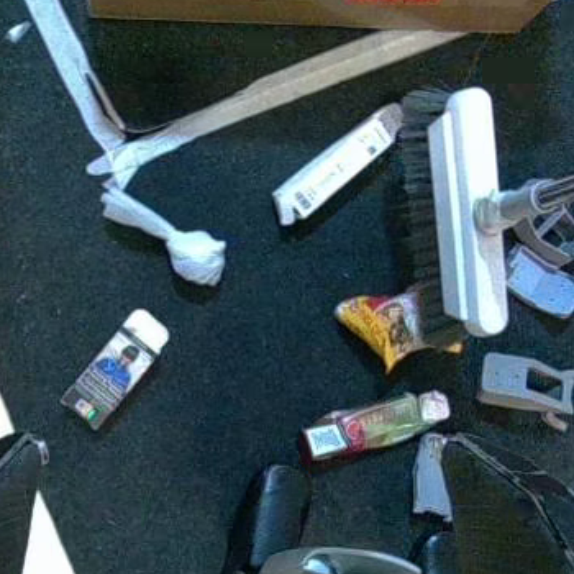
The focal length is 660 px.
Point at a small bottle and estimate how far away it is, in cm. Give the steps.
Pixel: (117, 366)
Opposite edges: (78, 416), (158, 320)
Size in the image = √((158 - 78)² + (416 - 320)²) = 125 px
Real size ≈ 12.5 cm
Distance from the camera = focal length × real size / size in the image = 660 × 12.5 / 125 = 66.0 cm
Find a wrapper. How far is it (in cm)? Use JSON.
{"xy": [384, 328], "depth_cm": 66.0}
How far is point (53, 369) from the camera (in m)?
0.676
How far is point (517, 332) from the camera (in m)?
0.718
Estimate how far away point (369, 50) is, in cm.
70.8
